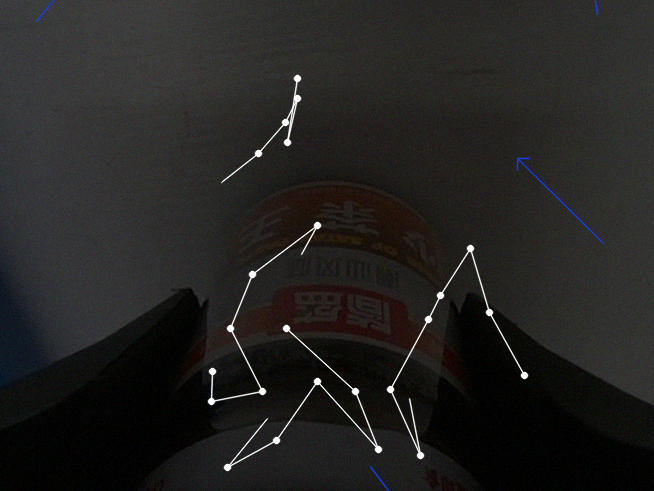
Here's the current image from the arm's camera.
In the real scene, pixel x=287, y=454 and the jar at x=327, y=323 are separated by 2.5 cm, point to point.
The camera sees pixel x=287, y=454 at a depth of 7.9 cm.
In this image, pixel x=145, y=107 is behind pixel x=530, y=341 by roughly 4.1 cm.
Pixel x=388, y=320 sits 10.3 cm from the camera.
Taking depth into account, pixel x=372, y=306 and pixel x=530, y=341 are 3.0 cm apart.
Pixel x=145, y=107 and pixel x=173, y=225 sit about 3.3 cm from each other.
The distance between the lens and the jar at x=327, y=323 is 9.9 cm.
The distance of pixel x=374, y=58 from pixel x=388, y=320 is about 6.8 cm.
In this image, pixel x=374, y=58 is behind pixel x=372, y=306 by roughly 3.7 cm.
